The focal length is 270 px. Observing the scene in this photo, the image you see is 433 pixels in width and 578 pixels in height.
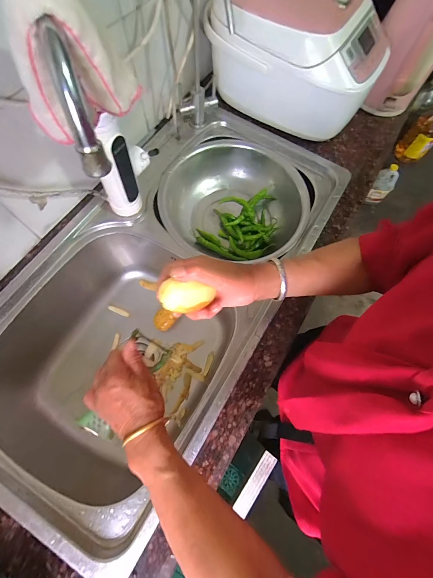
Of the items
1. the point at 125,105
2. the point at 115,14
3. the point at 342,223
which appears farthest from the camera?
the point at 342,223

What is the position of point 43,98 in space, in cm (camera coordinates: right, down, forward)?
(-14.3, -15.8, 22.7)

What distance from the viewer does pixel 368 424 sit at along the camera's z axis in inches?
8.06

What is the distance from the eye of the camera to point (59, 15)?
0.600 ft

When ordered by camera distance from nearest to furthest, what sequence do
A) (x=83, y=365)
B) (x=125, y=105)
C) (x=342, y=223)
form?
(x=125, y=105), (x=342, y=223), (x=83, y=365)

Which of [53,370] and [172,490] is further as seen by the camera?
[53,370]

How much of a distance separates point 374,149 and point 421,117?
1187 mm

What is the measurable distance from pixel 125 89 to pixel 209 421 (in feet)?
1.421

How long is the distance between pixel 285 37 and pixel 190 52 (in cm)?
18.1

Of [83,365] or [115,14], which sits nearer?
[115,14]

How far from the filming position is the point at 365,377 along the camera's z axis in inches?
8.72

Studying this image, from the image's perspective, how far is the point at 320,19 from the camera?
49.5 centimetres

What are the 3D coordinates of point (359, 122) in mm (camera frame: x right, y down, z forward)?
(349, -403, 645)

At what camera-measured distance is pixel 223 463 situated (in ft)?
1.341

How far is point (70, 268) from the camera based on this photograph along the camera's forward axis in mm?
648

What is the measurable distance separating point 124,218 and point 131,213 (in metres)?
0.023

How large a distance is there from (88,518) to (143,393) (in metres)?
0.231

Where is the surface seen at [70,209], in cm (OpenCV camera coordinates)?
(-28.7, -15.8, 54.3)

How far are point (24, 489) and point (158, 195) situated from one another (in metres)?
0.541

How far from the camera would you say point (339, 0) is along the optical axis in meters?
0.458

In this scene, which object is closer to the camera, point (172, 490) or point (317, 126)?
point (172, 490)

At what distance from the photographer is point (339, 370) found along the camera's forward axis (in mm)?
248

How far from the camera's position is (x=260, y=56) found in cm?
50.0
